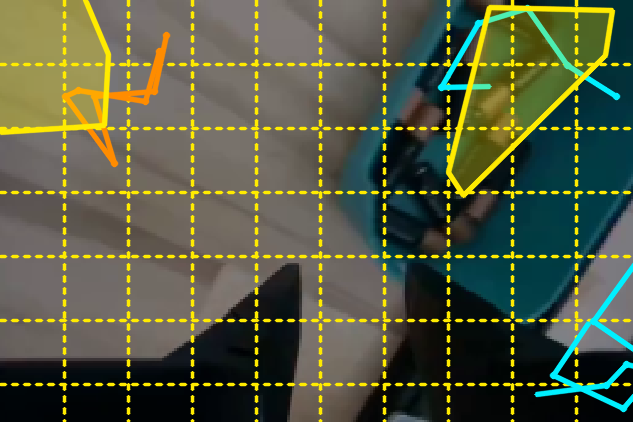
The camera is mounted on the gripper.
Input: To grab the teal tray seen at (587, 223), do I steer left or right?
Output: Right
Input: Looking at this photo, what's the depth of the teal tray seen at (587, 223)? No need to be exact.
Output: 17 cm
